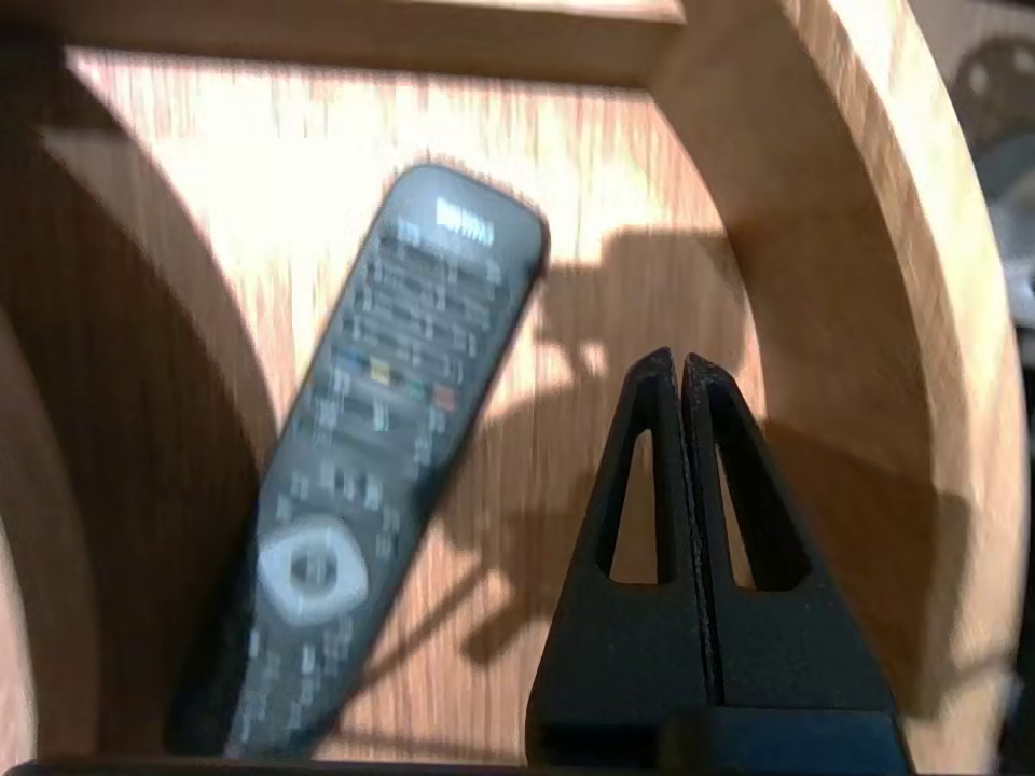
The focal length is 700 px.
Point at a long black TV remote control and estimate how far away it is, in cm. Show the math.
Location: (454, 249)
Edge pixels: (277, 445), (430, 513)
Apparent span = √((430 - 277)² + (513 - 445)²) = 167 px
Actual span ≈ 5.5 cm
Depth = focal length × actual span / apparent span = 700 × 5.5 / 167 = 23.1 cm
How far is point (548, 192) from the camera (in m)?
0.23
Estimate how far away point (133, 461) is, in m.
0.23
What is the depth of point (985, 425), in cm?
13.3
